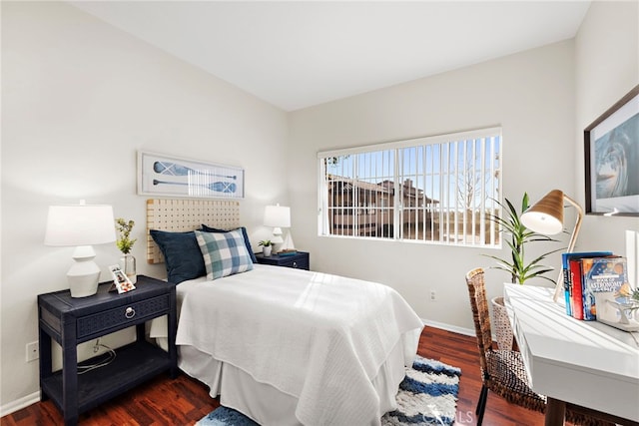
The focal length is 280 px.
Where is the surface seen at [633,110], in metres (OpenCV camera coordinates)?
(1.51, -0.49, 1.32)

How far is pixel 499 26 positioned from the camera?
2219 millimetres

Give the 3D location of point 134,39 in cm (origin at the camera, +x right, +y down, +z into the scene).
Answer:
(-161, -151, 239)

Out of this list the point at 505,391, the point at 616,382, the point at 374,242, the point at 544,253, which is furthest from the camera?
the point at 374,242

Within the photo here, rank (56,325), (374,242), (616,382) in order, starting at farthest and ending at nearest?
(374,242) > (56,325) > (616,382)

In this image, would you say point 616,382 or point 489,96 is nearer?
point 616,382

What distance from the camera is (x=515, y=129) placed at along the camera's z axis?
258cm

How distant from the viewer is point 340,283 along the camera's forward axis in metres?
2.19

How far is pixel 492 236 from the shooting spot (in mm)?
2766

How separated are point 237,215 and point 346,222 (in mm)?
1440

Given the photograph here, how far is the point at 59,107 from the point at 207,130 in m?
1.22

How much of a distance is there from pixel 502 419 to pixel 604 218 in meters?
1.40

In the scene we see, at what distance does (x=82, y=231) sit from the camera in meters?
1.69

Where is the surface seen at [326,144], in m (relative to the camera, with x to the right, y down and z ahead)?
(0.10, -0.95, 3.78)

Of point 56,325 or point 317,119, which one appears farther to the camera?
point 317,119

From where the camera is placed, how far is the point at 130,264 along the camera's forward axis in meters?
2.08

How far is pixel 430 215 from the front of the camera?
10.2ft

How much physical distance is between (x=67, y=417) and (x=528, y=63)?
14.1ft

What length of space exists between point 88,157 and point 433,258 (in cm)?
327

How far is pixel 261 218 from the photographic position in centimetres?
368

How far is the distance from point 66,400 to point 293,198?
10.0 ft

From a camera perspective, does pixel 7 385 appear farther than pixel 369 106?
No

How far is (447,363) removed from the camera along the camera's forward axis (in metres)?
2.26
